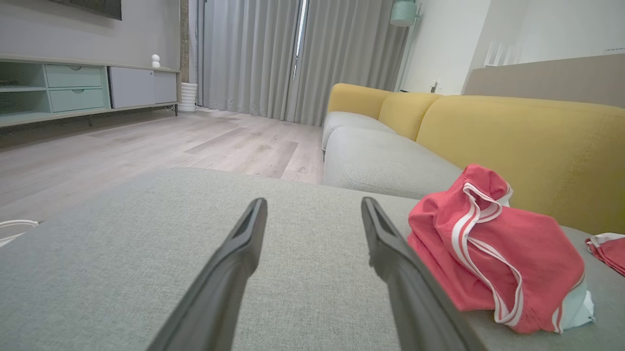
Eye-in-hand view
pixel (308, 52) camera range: 341 centimetres
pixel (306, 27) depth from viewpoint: 330 centimetres
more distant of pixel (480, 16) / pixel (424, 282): Pixel (480, 16)
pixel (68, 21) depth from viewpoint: 167 centimetres
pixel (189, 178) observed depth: 44 centimetres
